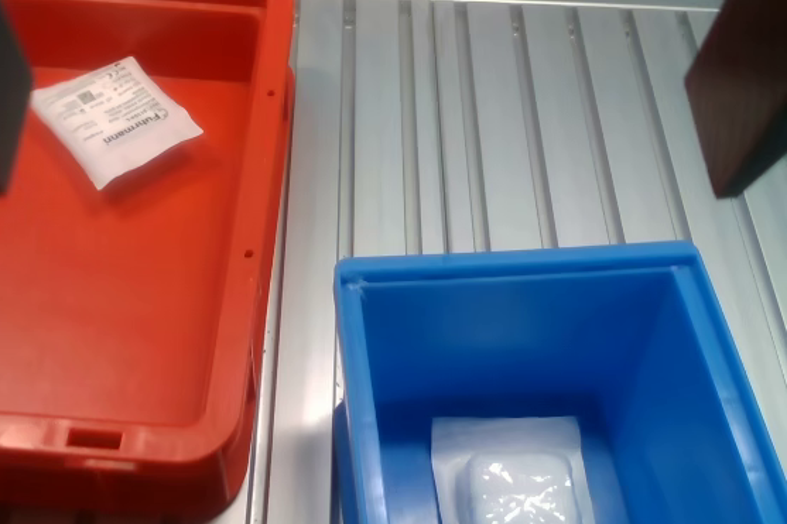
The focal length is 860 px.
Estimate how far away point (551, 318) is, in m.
0.378
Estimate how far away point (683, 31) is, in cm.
61.7
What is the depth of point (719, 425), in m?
0.325
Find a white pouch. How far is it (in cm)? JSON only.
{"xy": [520, 499], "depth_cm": 38.5}
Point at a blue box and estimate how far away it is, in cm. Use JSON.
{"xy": [673, 358], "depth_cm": 35.9}
